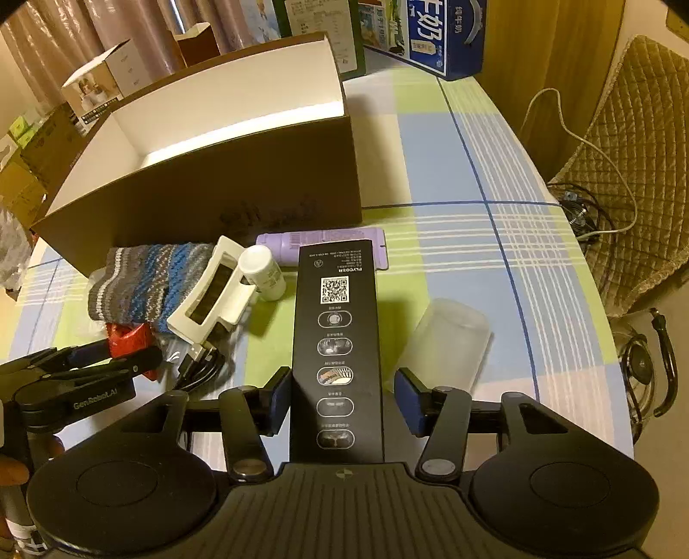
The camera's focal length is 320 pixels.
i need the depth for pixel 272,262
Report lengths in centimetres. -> Around 23 cm.
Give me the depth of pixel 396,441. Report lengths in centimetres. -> Around 20 cm.
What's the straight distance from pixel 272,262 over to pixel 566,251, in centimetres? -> Around 27 cm.
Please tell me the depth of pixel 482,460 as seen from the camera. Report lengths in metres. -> Around 0.17 m.
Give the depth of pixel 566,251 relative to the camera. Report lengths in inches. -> Around 10 in.
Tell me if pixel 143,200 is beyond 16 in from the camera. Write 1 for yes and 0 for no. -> 0
